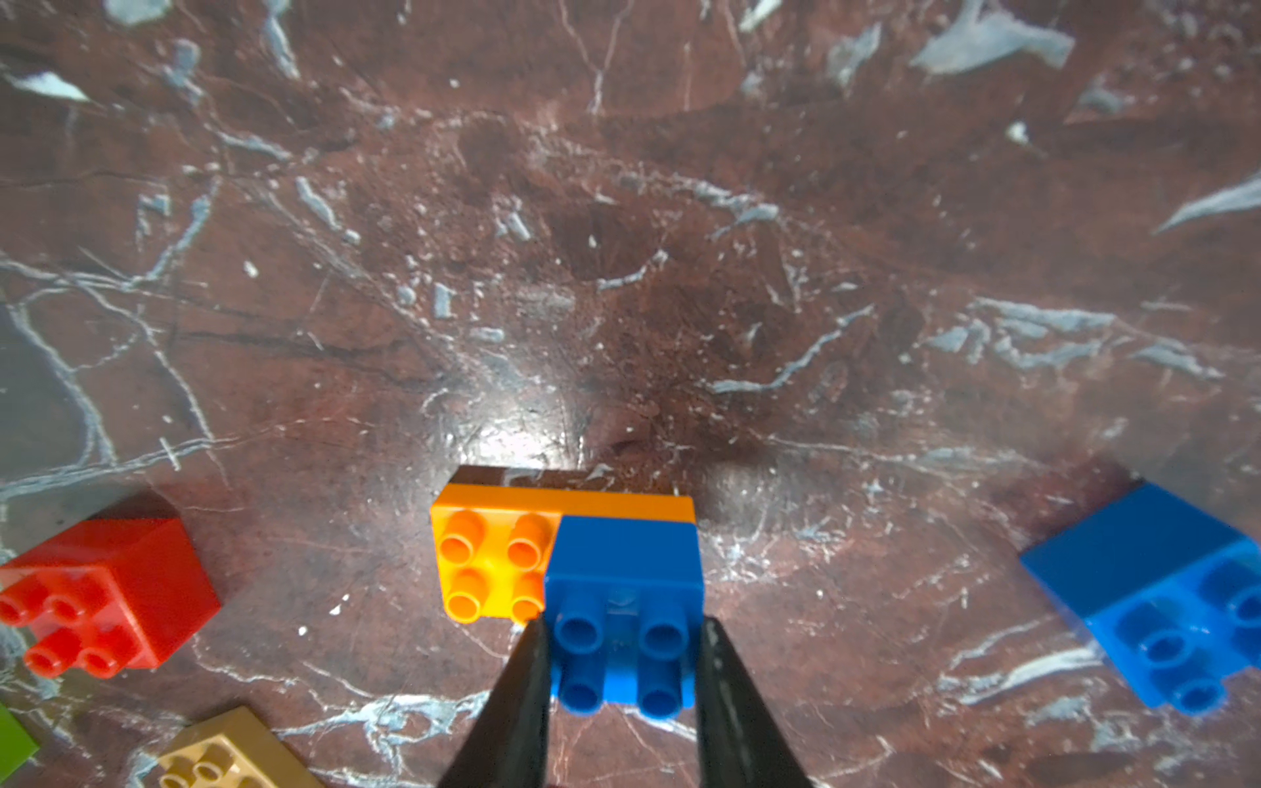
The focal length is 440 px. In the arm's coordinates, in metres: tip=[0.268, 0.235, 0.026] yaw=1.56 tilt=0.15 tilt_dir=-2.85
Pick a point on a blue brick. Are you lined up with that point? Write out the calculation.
Blue brick: at (624, 580)
Where the gripper would land: (623, 639)
Gap right in the image ≈ 0.001 m
Gap up in the image ≈ 0.019 m
Image right, in the arm's axes = (cos(yaw), sin(yaw)) = (cos(1.56), sin(1.56)) = (0.011, 1.000)
Image up, in the arm's axes = (-sin(yaw), cos(yaw)) = (-1.000, 0.011)
Move = gap right × image right + gap up × image up = 0.001 × (0.011, 1.000) + 0.019 × (-1.000, 0.011) = (-0.019, 0.001) m
Target = tip + move = (0.268, 0.235) + (-0.019, 0.001) = (0.249, 0.236) m
Distance to move = √((-0.019)² + 0.001²) = 0.019 m
Lined up (within 0.02 m)? 0.019 < 0.02, so yes
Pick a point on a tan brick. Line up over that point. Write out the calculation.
Tan brick: at (224, 754)
Where the gripper would land: (623, 639)
Gap right in the image ≈ -0.130 m
Gap up in the image ≈ -0.074 m
Image right, in the arm's axes = (cos(yaw), sin(yaw)) = (cos(1.56), sin(1.56)) = (0.011, 1.000)
Image up, in the arm's axes = (-sin(yaw), cos(yaw)) = (-1.000, 0.011)
Move = gap right × image right + gap up × image up = -0.130 × (0.011, 1.000) + (-0.074) × (-1.000, 0.011) = (0.073, -0.131) m
Target = tip + move = (0.268, 0.235) + (0.073, -0.131) = (0.341, 0.104) m
Distance to move = √(0.073² + (-0.131)²) = 0.150 m
Lined up to begin with (within 0.02 m)? 0.150 ≥ 0.02, so no
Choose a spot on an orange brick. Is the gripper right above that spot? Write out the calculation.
Orange brick: at (488, 565)
Where the gripper would land: (623, 639)
Gap right in the image ≈ -0.033 m
Gap up in the image ≈ 0.006 m
Image right, in the arm's axes = (cos(yaw), sin(yaw)) = (cos(1.56), sin(1.56)) = (0.011, 1.000)
Image up, in the arm's axes = (-sin(yaw), cos(yaw)) = (-1.000, 0.011)
Move = gap right × image right + gap up × image up = -0.033 × (0.011, 1.000) + 0.006 × (-1.000, 0.011) = (-0.006, -0.033) m
Target = tip + move = (0.268, 0.235) + (-0.006, -0.033) = (0.262, 0.202) m
Distance to move = √((-0.006)² + (-0.033)²) = 0.034 m
Lined up (within 0.02 m)? 0.034 ≥ 0.02, so no
